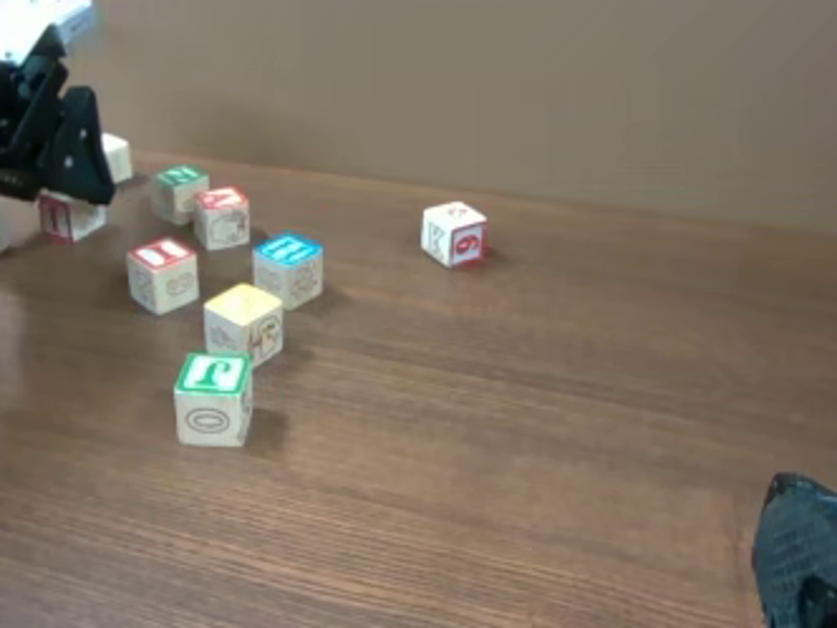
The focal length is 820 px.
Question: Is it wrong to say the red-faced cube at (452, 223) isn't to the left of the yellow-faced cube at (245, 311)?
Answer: No

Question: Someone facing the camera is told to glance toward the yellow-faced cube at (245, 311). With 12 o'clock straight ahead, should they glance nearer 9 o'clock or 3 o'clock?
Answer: 3 o'clock

